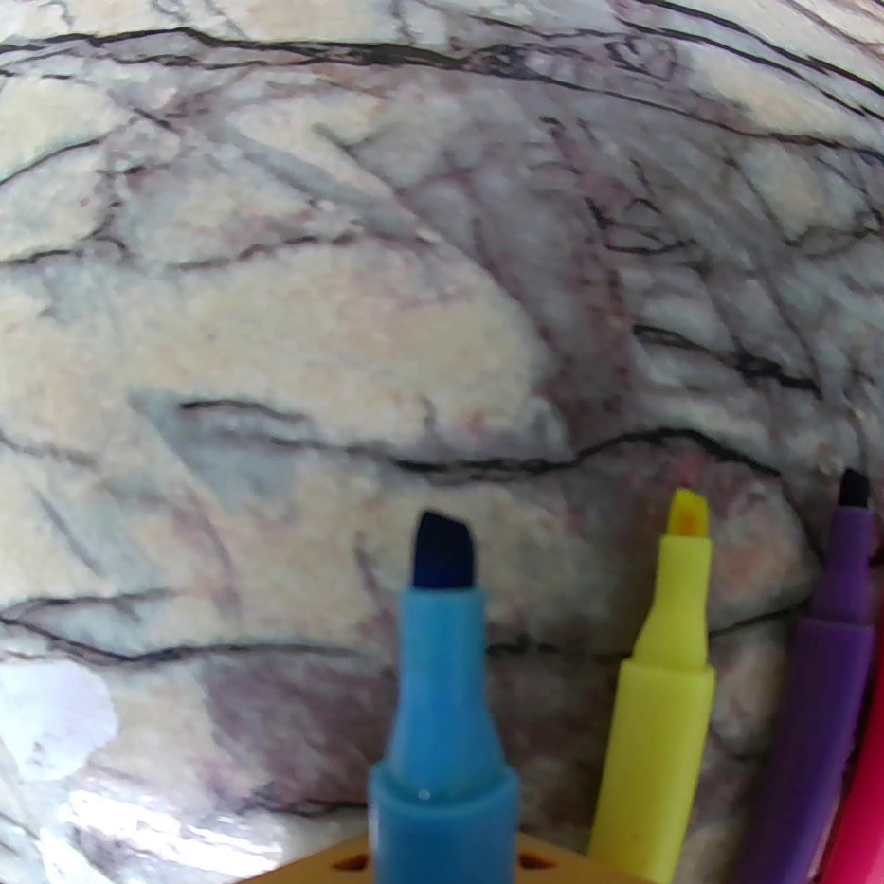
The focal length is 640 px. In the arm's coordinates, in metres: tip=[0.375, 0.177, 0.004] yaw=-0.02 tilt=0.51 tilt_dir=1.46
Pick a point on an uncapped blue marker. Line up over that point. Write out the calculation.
Uncapped blue marker: pixel (442, 681)
Where the gripper would land: (461, 807)
Offset right in the image ≈ -0.004 m
Offset up in the image ≈ 0.029 m
Image right, in the arm's axes = (cos(yaw), sin(yaw)) = (cos(-0.02), sin(-0.02)) = (1.000, -0.020)
Image up, in the arm's axes = (-sin(yaw), cos(yaw)) = (0.020, 1.000)
Move = offset right × image right + offset up × image up = -0.004 × (1.000, -0.020) + 0.029 × (0.020, 1.000) = (-0.003, 0.029) m
Target = tip + move = (0.375, 0.177) + (-0.003, 0.029) = (0.372, 0.206) m
Length of the move = √((-0.003)² + 0.029²) = 0.029 m
Lined up before the move (within 0.02 m)? 0.029 ≥ 0.02, so no
